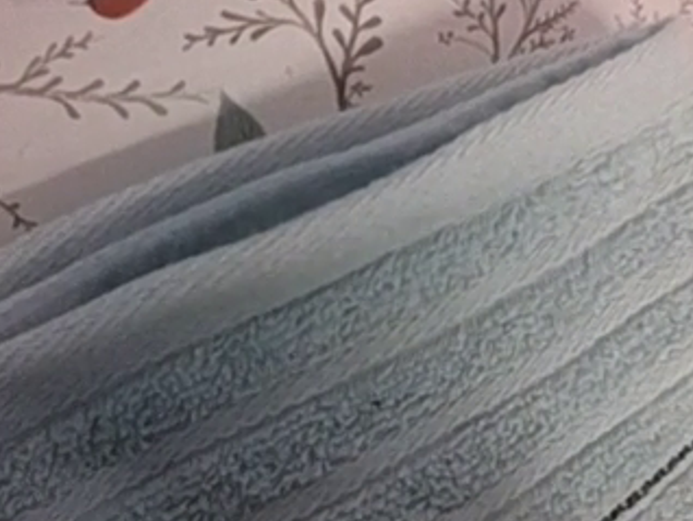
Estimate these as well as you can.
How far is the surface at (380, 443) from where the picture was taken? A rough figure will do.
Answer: 103 mm
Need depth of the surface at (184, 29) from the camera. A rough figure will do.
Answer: 120 mm
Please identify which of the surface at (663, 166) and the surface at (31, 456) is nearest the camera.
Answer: The surface at (31, 456)
